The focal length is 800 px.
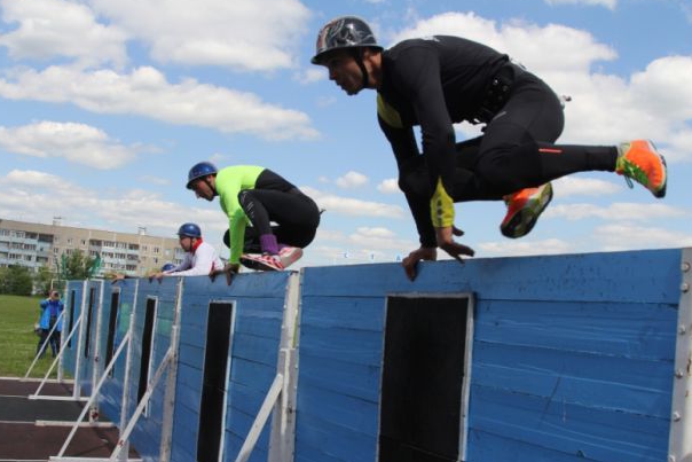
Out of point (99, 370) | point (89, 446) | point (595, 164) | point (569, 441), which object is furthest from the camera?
point (99, 370)

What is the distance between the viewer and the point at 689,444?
2076 mm

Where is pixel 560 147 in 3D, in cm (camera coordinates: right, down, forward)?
(84, -33, 314)

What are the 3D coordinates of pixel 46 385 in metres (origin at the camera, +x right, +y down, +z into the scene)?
(-6.23, 3.22, 16.73)

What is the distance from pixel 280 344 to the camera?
16.6 feet

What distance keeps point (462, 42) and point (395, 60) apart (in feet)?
1.09

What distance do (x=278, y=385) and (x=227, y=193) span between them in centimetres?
209

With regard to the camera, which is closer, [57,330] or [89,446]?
[89,446]

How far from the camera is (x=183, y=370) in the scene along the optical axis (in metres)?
7.45

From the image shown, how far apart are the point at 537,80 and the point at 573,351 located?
4.62 feet

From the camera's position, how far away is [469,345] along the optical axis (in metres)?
3.04

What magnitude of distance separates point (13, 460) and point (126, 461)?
1427mm

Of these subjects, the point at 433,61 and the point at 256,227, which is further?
the point at 256,227

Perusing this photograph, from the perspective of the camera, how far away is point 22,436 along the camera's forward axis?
10.8 meters

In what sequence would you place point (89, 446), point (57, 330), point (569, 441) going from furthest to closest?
point (57, 330) → point (89, 446) → point (569, 441)

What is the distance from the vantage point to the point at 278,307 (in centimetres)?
522

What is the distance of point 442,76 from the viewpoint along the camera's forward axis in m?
3.39

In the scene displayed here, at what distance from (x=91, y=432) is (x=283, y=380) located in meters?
7.91

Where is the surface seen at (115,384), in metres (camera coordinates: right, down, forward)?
(-3.31, 2.20, 11.55)

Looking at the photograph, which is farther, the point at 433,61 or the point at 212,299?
the point at 212,299

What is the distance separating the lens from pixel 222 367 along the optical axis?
6227mm

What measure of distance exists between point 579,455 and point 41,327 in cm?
2015

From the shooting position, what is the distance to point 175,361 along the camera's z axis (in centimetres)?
775
